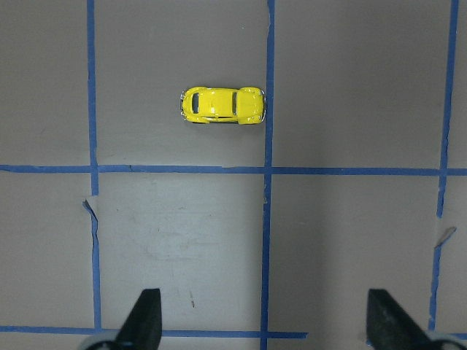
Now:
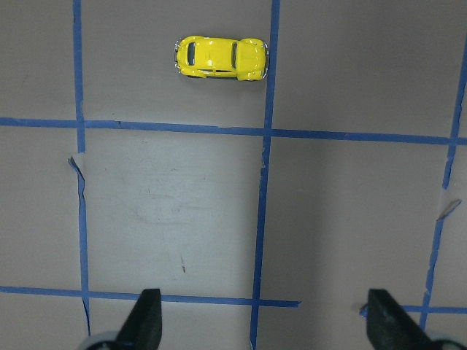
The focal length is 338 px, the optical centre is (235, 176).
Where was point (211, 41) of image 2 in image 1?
[213, 91]
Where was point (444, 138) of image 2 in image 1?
[434, 170]
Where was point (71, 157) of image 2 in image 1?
[85, 200]
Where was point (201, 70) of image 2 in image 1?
[204, 117]
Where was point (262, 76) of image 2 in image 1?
[261, 120]
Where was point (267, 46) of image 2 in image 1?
[264, 93]
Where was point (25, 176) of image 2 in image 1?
[42, 219]
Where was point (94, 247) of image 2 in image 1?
[107, 285]
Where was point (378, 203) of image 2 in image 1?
[376, 233]
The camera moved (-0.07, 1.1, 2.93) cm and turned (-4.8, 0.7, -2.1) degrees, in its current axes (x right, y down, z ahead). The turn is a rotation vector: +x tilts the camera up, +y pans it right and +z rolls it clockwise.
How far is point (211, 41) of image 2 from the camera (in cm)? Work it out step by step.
Same point in image 1: (213, 91)
Lens distortion: small
Corrected for the turn = (213, 91) rotated by (4.8, -0.7, 2.1) degrees = (212, 59)
Disparity in y = 59 - 41 = 18 px
Pixels from centre = 59 - 176 = -117 px
Depth = (focal length * move down - pixels from centre * move ahead) / disparity = (338 * 1.1 - (-117) * 2.93) / 18 = (371.8 - (-342.81)) / 18 = 714.61 / 18 = 39.7 cm
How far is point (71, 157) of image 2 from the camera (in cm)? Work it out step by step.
Same point in image 1: (85, 200)
Lens distortion: small
Corrected for the turn = (85, 200) rotated by (4.8, -0.7, 2.1) degrees = (80, 166)
Disparity in x = 80 - 71 = 9 px, too small to triangulate
Estimated depth: about 44.7 cm
